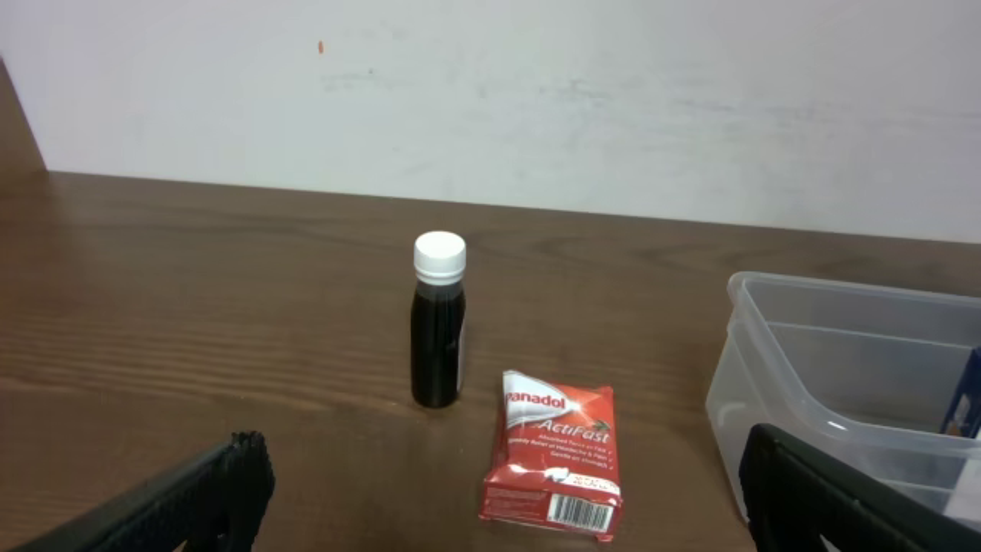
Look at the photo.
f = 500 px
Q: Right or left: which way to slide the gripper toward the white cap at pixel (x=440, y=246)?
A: The answer is left.
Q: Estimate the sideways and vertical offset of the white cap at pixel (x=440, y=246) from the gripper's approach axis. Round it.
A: The gripper should go 3 cm to the left and 4 cm down.
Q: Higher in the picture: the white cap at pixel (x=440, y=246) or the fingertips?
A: The white cap at pixel (x=440, y=246) is higher in the picture.
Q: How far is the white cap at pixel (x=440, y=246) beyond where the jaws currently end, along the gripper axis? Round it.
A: It's 19 cm.
